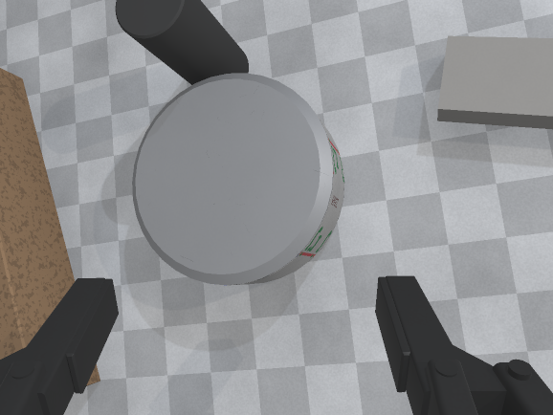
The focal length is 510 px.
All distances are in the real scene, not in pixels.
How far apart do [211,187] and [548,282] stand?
13.2 cm

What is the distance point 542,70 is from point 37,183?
9.03 inches

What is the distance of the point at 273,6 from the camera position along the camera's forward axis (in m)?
0.239

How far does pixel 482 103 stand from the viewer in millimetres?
191

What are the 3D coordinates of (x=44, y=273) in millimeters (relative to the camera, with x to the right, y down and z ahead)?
(-106, 30, 233)

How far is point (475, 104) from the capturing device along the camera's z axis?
0.192m

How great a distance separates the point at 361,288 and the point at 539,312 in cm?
6.6

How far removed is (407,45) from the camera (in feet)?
0.718

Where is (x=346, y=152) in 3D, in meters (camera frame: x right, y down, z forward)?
(0.030, -0.024, 0.220)

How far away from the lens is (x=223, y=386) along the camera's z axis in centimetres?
22.3

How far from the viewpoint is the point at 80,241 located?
0.831ft

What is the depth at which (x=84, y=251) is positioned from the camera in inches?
9.92

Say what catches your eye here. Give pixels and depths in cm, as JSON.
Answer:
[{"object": "block", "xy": [511, 82], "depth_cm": 18.9}, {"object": "can", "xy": [237, 181], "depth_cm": 19.5}, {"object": "cylinder", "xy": [177, 27], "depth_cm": 17.8}]

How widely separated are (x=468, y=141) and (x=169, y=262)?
0.129 metres

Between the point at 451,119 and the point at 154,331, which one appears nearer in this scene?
the point at 451,119

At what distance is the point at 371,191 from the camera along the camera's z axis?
215 mm
